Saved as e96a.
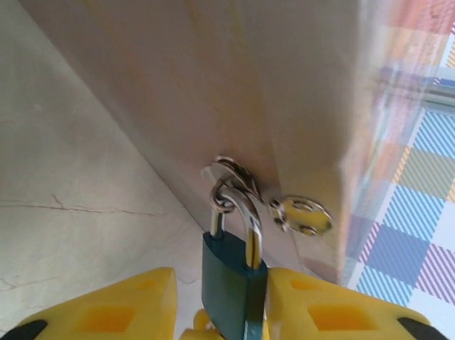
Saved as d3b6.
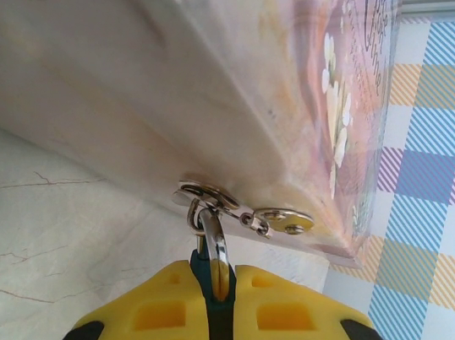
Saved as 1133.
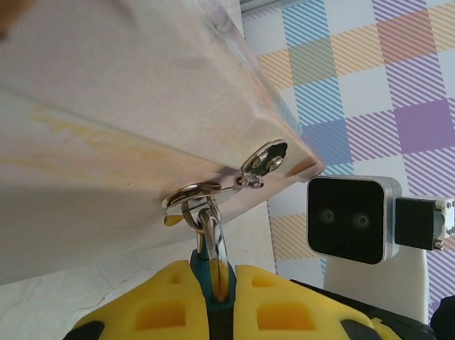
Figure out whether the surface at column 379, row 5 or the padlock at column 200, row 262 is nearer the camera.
padlock at column 200, row 262
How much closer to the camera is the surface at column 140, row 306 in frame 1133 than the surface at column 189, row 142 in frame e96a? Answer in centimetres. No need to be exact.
3
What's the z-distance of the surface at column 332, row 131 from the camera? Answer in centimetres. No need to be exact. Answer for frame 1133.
67
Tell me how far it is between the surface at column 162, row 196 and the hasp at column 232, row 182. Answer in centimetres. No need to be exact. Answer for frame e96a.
7
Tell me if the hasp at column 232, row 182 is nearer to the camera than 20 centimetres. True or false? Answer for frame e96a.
True.
